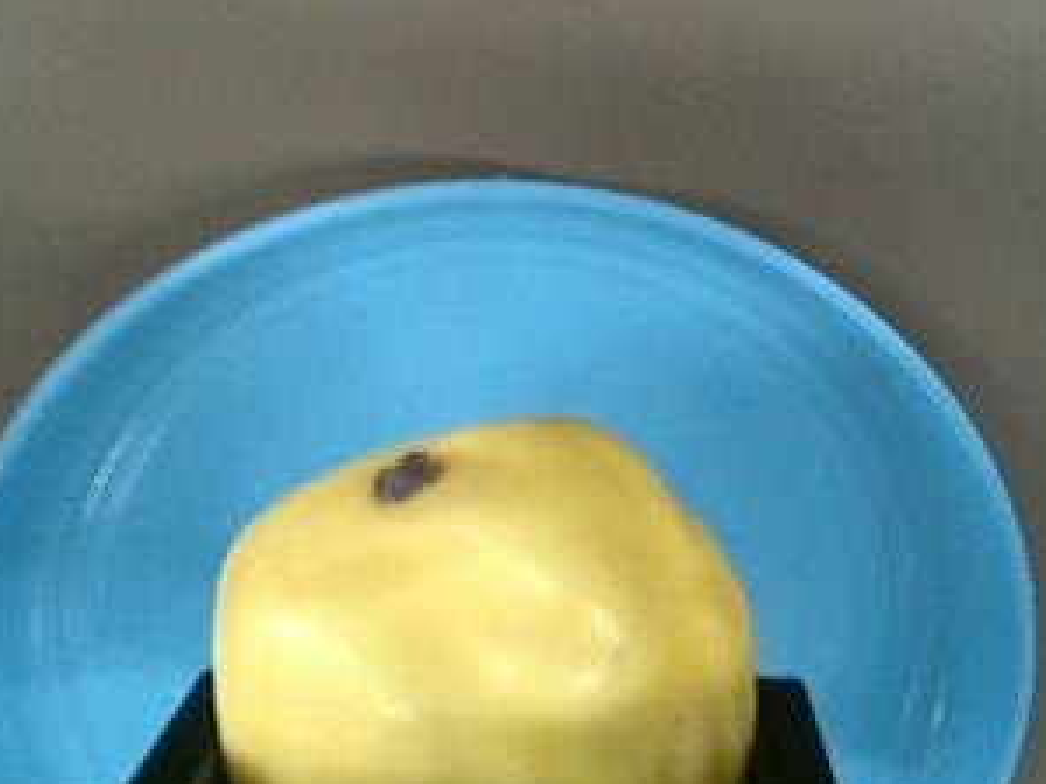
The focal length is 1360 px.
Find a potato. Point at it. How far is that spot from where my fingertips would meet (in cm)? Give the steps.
Where the fingertips would meet: pixel (510, 743), depth ≈ 16.4 cm
Potato: pixel (488, 754), depth ≈ 13.0 cm
Forward = object depth - fingertip depth = 13.0 - 16.4 = -3.4 cm
Right of the fingertips ≈ 0.0 cm
Down from the fingertips ≈ -1.1 cm
Total distance = √(forward² + right² + down²) = √((-3.4)² + 0.0² + (-1.1)²) = 3.6 cm
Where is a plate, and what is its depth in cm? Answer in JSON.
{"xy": [872, 456], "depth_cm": 24.4}
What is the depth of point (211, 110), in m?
0.233
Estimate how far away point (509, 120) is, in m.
0.237
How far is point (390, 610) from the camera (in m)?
0.133
